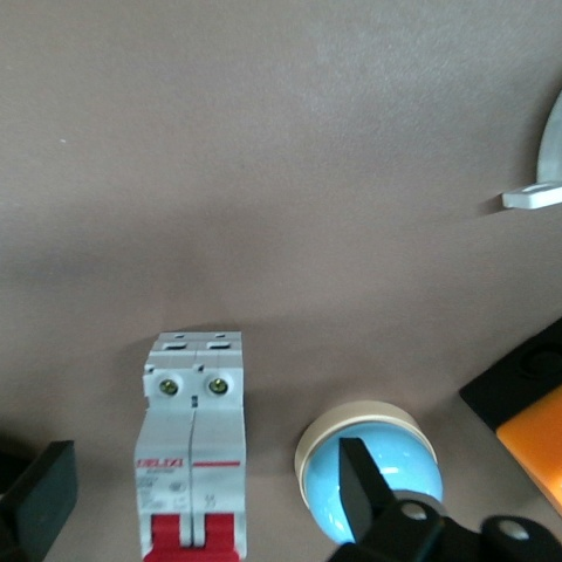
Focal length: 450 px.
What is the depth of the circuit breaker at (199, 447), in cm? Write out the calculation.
Physical size ≈ 3.5 cm
Edges: (136, 447), (245, 447)
Apparent size = 245 - 136 = 109 px
Distance = focal length × physical size / apparent size = 450 × 3.5 / 109 = 14.4 cm
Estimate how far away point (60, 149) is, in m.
0.180
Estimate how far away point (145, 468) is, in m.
0.144
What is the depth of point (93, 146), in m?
0.180
